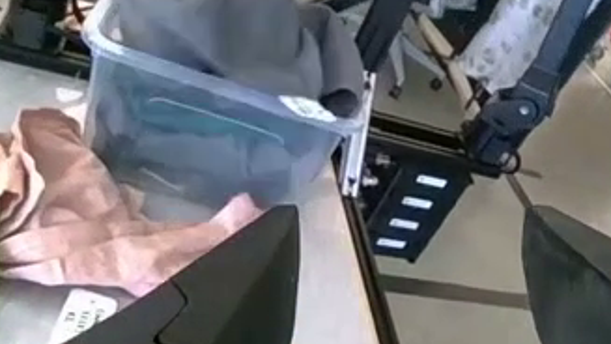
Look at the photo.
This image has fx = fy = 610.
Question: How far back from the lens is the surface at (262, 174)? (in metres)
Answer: I'd estimate 0.596 metres.

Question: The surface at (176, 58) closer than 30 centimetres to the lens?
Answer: no

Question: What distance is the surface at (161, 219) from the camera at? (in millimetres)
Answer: That's 569 millimetres.

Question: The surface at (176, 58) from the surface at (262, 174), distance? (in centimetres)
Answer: Close to 14.1 centimetres.

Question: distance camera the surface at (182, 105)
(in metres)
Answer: Looks like 0.529 metres.

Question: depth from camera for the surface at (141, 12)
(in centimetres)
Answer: The depth is 53.1 centimetres.

